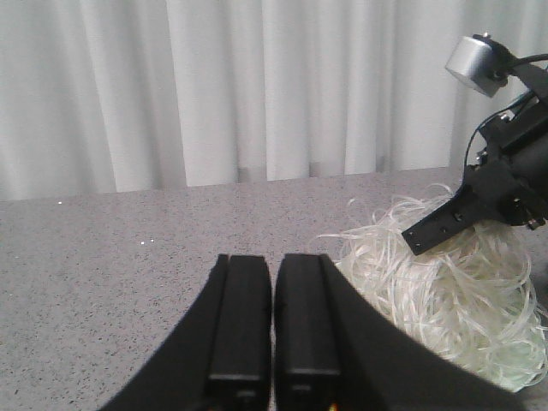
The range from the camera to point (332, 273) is 0.10 metres.
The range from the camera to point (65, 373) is 0.34 metres.
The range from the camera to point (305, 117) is 0.69 metres.
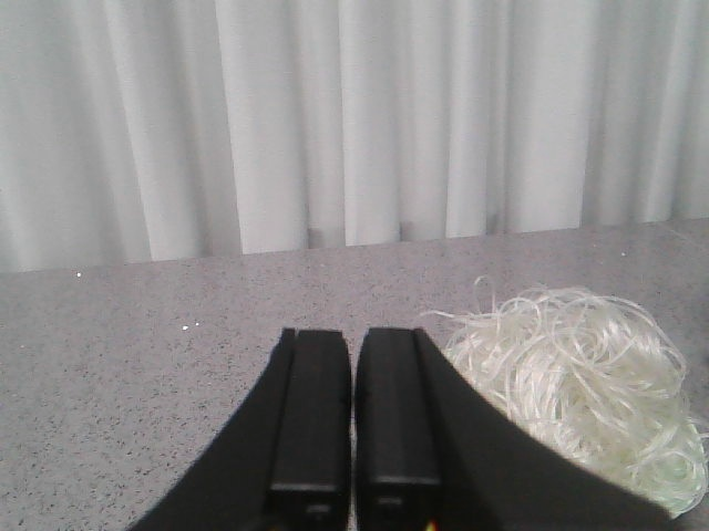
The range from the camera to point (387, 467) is 0.08 metres.
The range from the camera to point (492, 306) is 0.54 metres.
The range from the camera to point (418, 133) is 0.70 metres.
